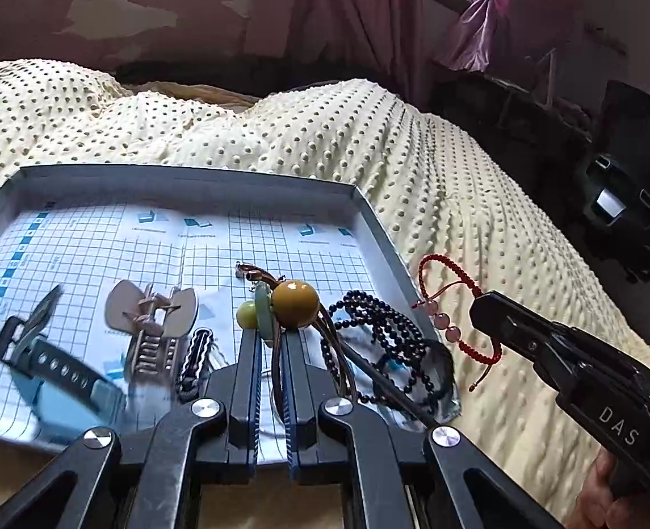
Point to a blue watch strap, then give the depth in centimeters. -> 58,366, 11.4 centimeters
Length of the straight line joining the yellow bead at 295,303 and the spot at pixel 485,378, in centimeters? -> 20.0
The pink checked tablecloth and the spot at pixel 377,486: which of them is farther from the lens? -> pink checked tablecloth not visible
